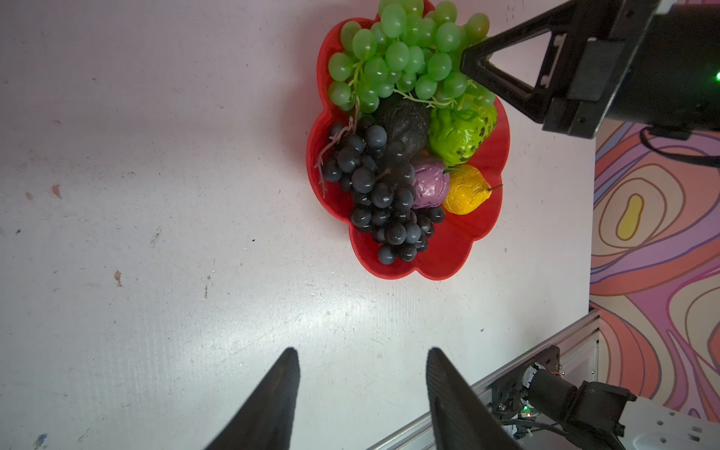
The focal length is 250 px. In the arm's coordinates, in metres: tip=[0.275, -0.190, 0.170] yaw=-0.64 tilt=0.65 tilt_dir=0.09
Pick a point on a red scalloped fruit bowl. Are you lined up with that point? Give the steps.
Red scalloped fruit bowl: at (461, 230)
Spot straight below the gripper: (274, 272)
Error right in the image ~ 0.207 m
Error up in the image ~ 0.030 m
Image right, in the arm's axes = (cos(yaw), sin(yaw)) = (cos(-0.64), sin(-0.64)) = (0.802, -0.597)
Image up, in the arm's axes = (-sin(yaw), cos(yaw)) = (0.597, 0.802)
Move = error right * image right + error up * image up = 0.207 * (0.802, -0.597) + 0.030 * (0.597, 0.802) = (0.184, -0.100) m
Goal = tip + move = (0.275, -0.190) + (0.184, -0.100) = (0.459, -0.290) m
Length of the move = sqrt(0.184**2 + (-0.100)**2) = 0.209 m
Lined up (within 0.02 m)? 0.209 >= 0.02, so no
